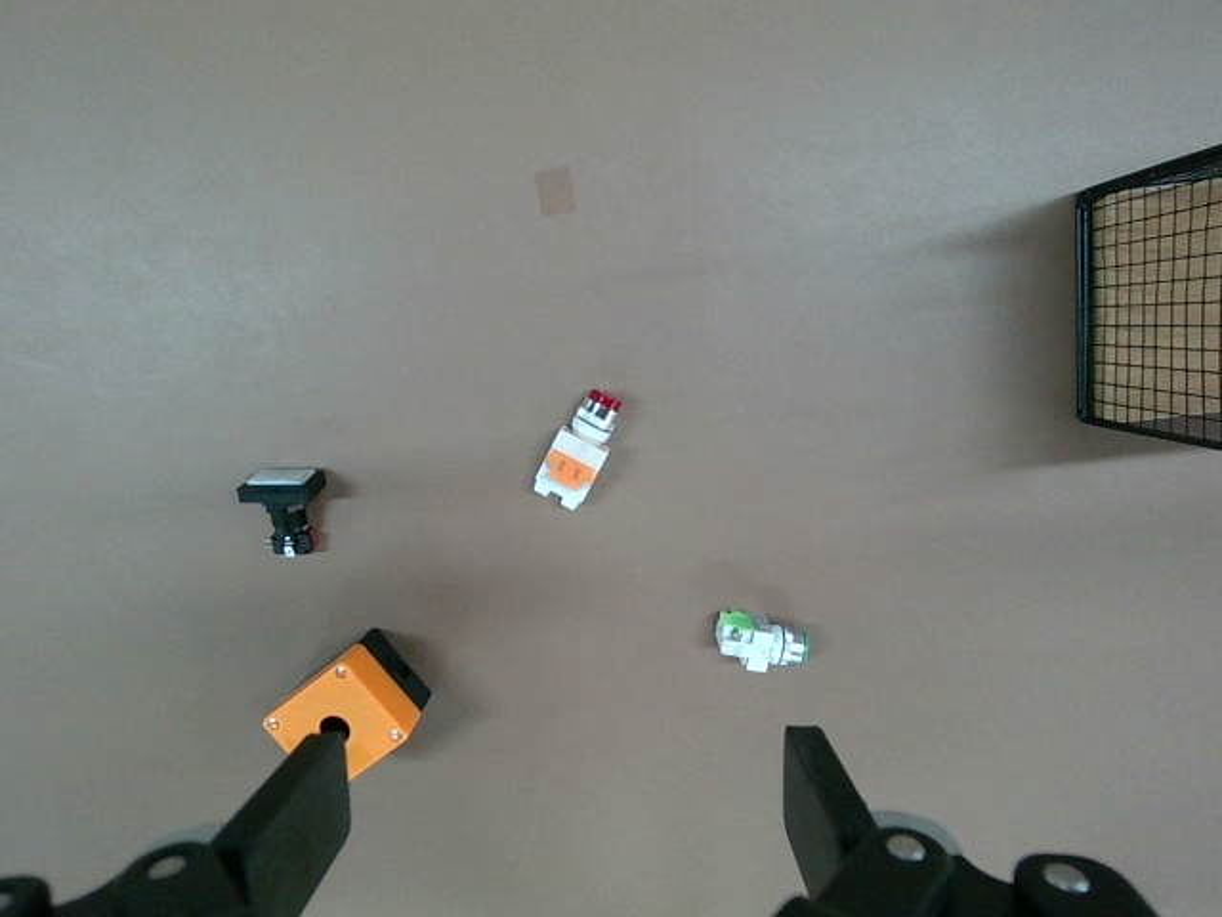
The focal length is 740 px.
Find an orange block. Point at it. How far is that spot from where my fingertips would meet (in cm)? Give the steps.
Where the fingertips would meet: pixel (570, 746), depth ~ 16.4 cm
Orange block: pixel (367, 696), depth ~ 50.3 cm
Ahead = object depth - fingertip depth = 50.3 - 16.4 = 33.9 cm
Right of the fingertips ~ -16.0 cm
Down from the fingertips ~ 9.4 cm
Total distance = sqrt(ahead**2 + right**2 + down**2) = sqrt(33.9**2 + (-16.0)**2 + 9.4**2) = 38.6 cm
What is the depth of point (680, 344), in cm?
51.7
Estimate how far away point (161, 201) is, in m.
0.507
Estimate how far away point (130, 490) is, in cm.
54.7
